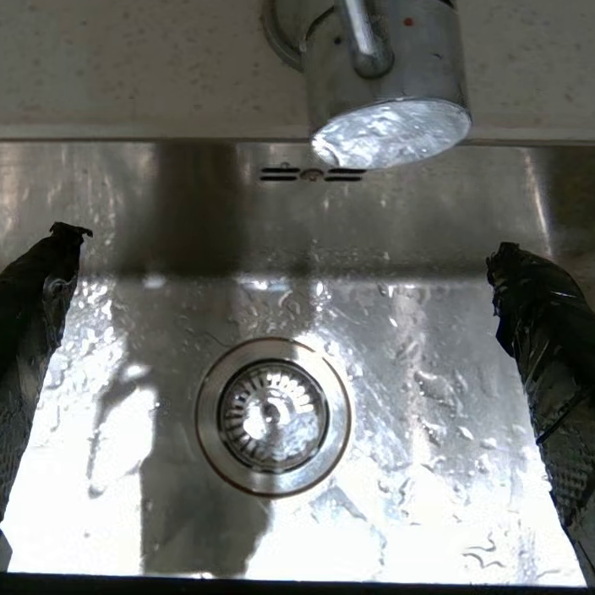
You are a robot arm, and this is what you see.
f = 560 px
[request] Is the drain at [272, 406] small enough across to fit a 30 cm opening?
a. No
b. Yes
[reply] b
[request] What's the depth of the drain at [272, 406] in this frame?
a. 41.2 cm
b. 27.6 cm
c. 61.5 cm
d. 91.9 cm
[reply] a
